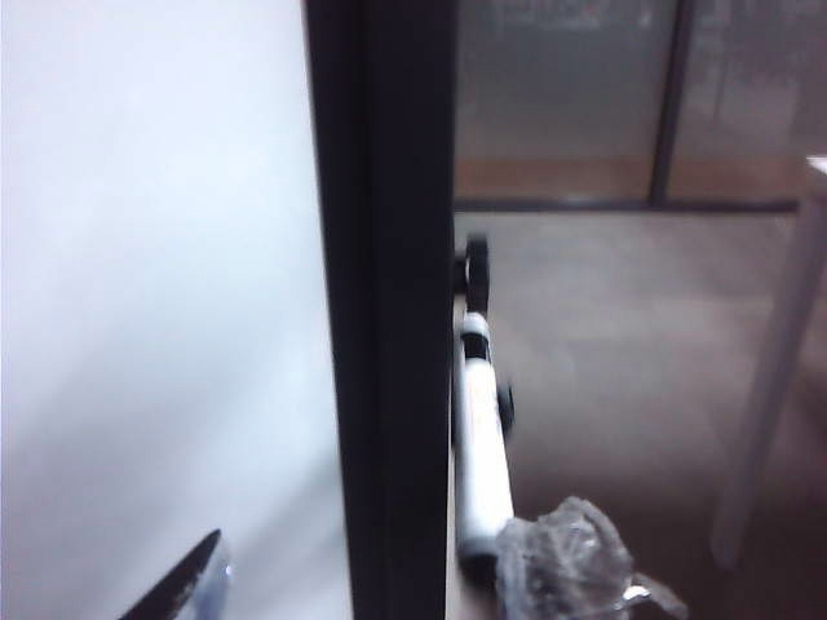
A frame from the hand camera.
- sideways offset of the marker pen at (477, 428) from fingertips: 2.5 centimeters to the right
- the marker pen at (477, 428) offset from the jaw tips along pointing direction: 7.3 centimeters
